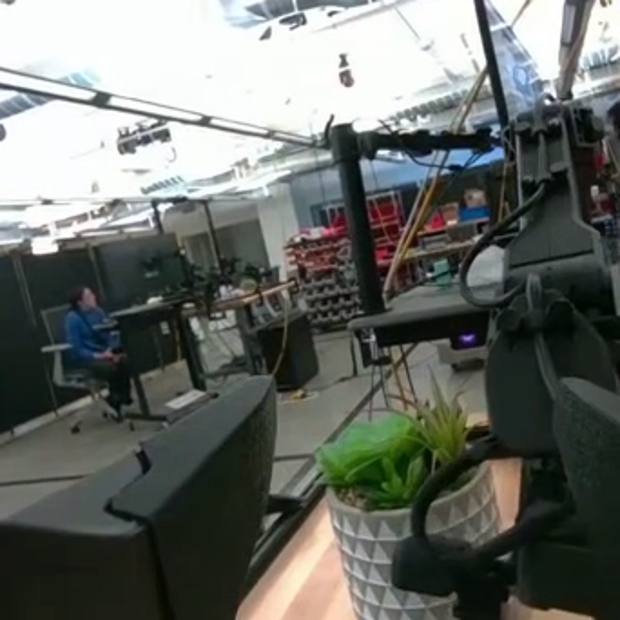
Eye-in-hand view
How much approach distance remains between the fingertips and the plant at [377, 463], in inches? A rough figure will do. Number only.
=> 12
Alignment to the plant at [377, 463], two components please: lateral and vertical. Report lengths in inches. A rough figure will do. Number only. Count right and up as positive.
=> [+0, -9]
